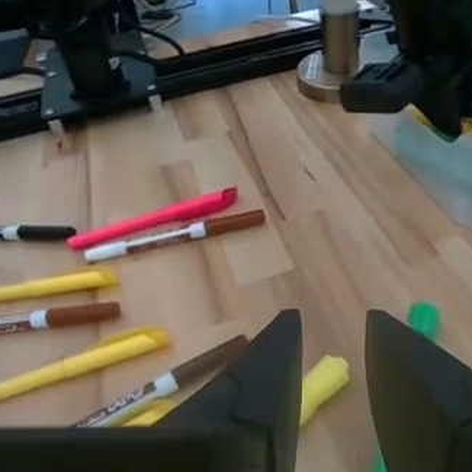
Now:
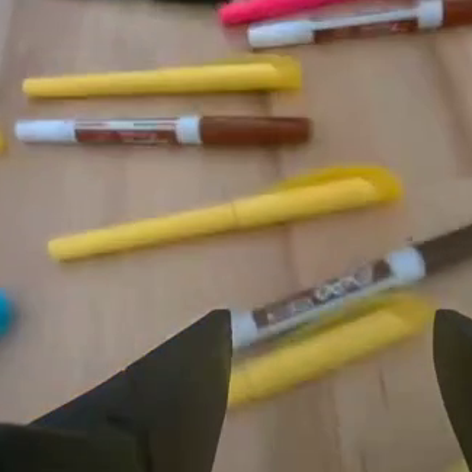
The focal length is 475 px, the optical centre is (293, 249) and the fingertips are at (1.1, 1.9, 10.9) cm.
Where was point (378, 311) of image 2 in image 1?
[145, 412]
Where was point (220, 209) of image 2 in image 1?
[53, 367]
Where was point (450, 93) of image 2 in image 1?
[209, 275]
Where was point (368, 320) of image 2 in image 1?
[138, 418]
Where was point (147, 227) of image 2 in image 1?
[2, 386]
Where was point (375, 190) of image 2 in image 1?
[153, 341]
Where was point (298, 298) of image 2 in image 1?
[97, 413]
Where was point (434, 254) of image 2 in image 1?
[180, 373]
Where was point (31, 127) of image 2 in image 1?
out of view
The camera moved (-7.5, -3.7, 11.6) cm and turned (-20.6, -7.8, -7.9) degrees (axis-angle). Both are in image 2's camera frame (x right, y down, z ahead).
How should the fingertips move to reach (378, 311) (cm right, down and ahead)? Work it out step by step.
Match in image 1: (145, 412)
Lens distortion: small
With the camera's turn undone = (145, 412) rotated by (20.6, 7.8, 7.9) degrees = (211, 218)
Disparity in x = 211 - 378 = -167 px
Pixels from centre = 211 - 293 = -82 px
Depth = (focal length · move right - pixels from centre · move ahead) / disparity = (475 · (-7.5) - (-82) · 11.6) / (-167) = (-3562.5 - (-951.2)) / (-167) = -2611.3 / (-167) = 15.6 cm
Right of the camera = (x - centre x) · depth / focal length = (378 - 293) · 15.6 / 475 = 2.8 cm
Down from the camera = (y - centre y) · depth / focal length = (311 - 249) · 15.6 / 475 = 2.0 cm
From the fingertips = (right, down, depth) - fingertips = (2.8, 2.0, 15.6) - (1.1, 1.9, 10.9) = (1.7, 0.1, 4.7) cm
Would closing now pinch that exact spot? no
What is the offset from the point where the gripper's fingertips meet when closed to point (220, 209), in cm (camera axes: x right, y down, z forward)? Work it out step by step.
Match in image 1: (53, 367)
Lens distortion: small
With the camera's turn undone = (53, 367) rotated by (20.6, 7.8, 7.9) degrees = (130, 165)
Disparity in x = 130 - 220 = -90 px
Pixels from centre = 130 - 293 = -163 px
Depth = (focal length · move right - pixels from centre · move ahead) / disparity = (475 · (-7.5) - (-163) · 11.6) / (-90) = (-3562.5 - (-1890.8)) / (-90) = -1671.7 / (-90) = 18.6 cm
Right of the camera = (x - centre x) · depth / focal length = (220 - 293) · 18.6 / 475 = -2.9 cm
Down from the camera = (y - centre y) · depth / focal length = (209 - 249) · 18.6 / 475 = -1.6 cm
From the fingertips = (right, down, depth) - fingertips = (-2.9, -1.6, 18.6) - (1.1, 1.9, 10.9) = (-4.0, -3.5, 7.7) cm
Would closing now pinch that exact spot? no
